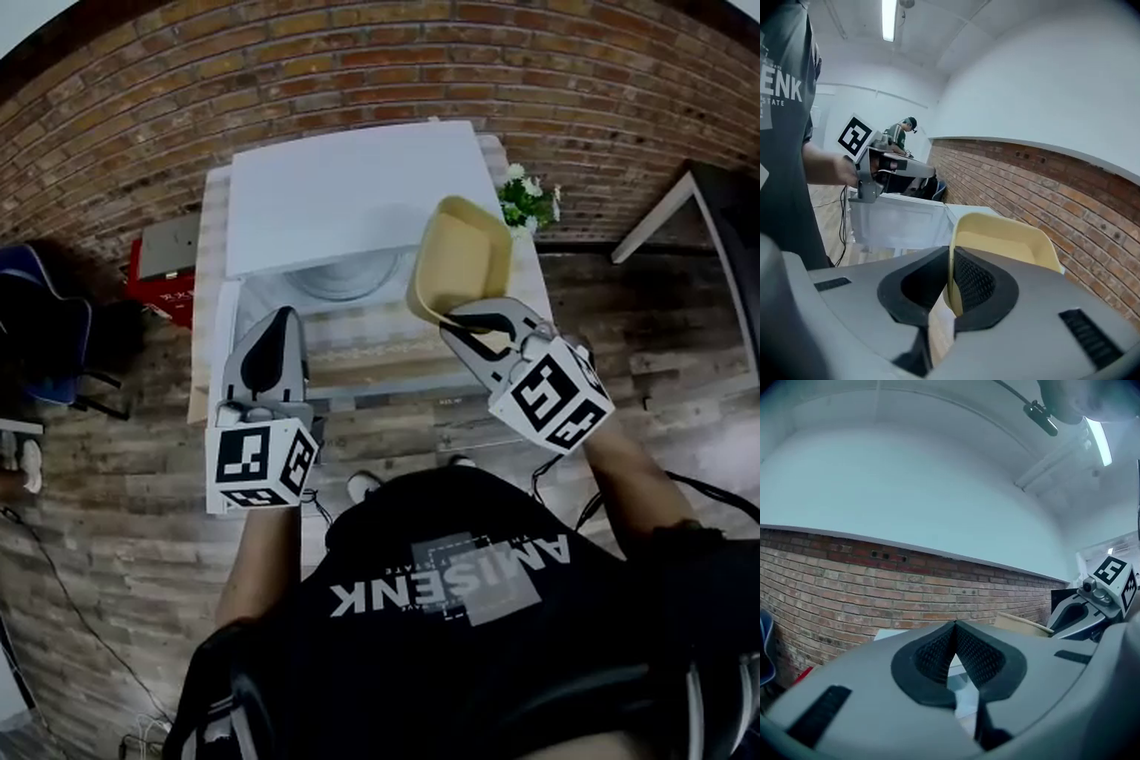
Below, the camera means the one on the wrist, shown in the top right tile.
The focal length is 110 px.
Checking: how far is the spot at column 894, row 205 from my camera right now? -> 37.3 cm.
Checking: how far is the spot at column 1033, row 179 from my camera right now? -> 58.8 cm.
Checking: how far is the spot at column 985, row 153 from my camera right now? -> 100.0 cm.
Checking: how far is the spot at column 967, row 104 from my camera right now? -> 114.1 cm.
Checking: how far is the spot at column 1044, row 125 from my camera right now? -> 43.0 cm.
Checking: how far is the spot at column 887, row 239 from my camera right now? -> 42.5 cm.
